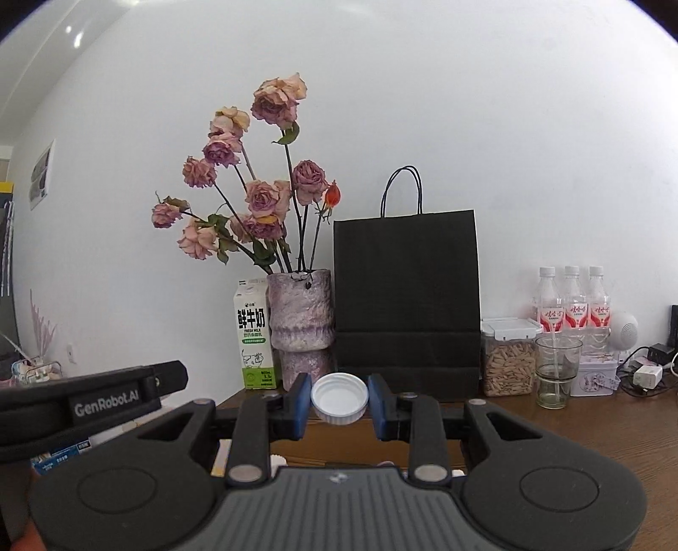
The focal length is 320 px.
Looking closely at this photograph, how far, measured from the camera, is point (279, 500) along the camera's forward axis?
0.048 meters

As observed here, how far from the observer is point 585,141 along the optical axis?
468mm

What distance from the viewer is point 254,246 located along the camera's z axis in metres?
0.592

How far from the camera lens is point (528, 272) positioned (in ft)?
1.828

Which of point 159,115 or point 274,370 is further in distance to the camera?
point 159,115

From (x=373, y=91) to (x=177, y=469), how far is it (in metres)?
0.756

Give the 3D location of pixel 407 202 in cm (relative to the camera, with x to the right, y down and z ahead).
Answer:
(13.3, -20.6, 59.8)

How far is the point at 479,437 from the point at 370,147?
660 mm

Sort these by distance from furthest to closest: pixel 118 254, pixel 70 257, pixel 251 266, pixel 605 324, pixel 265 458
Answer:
1. pixel 70 257
2. pixel 118 254
3. pixel 251 266
4. pixel 605 324
5. pixel 265 458

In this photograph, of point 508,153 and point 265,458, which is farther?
point 508,153

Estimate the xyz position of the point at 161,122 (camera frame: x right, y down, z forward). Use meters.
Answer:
(-0.575, -0.591, 0.766)

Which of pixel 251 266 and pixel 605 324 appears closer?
pixel 605 324

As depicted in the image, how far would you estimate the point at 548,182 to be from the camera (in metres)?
0.516

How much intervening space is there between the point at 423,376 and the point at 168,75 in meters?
1.185

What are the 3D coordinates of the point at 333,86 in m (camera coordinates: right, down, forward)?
(-0.016, -0.519, 0.614)

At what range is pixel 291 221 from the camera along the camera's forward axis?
0.605m

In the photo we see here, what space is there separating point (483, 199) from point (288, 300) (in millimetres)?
435

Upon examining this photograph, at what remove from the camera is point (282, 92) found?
1.155 ft

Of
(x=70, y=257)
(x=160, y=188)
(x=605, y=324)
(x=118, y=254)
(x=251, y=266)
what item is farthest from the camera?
(x=70, y=257)

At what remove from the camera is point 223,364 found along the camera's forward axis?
0.795 meters

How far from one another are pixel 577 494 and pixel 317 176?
1.681 ft

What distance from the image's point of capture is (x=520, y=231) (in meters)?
0.551

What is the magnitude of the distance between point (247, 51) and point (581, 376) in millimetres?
1120
